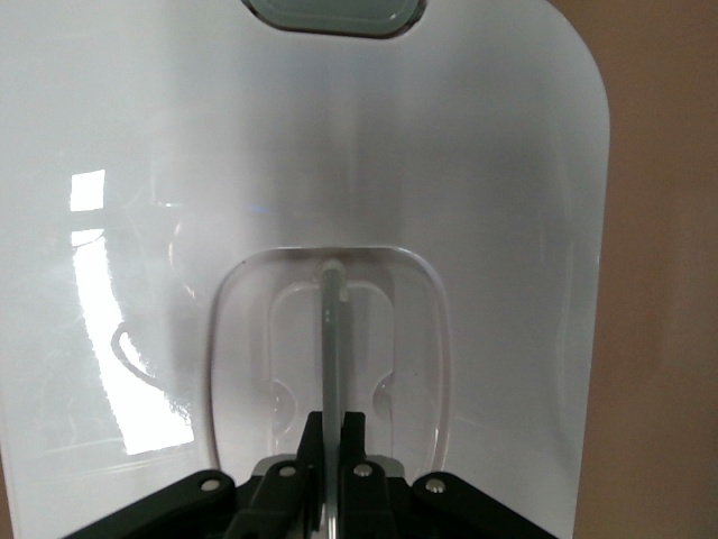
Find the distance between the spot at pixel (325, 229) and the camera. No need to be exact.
Roughly 0.20 m.
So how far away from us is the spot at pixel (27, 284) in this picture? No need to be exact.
Roughly 0.18 m.
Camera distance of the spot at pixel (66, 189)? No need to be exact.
Roughly 0.18 m.
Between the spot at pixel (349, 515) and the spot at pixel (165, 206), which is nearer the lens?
The spot at pixel (349, 515).
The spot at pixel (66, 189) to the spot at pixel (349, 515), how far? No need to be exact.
Roughly 0.17 m.
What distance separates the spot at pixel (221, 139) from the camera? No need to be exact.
Roughly 0.19 m.
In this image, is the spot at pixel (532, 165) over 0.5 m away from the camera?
Nope.
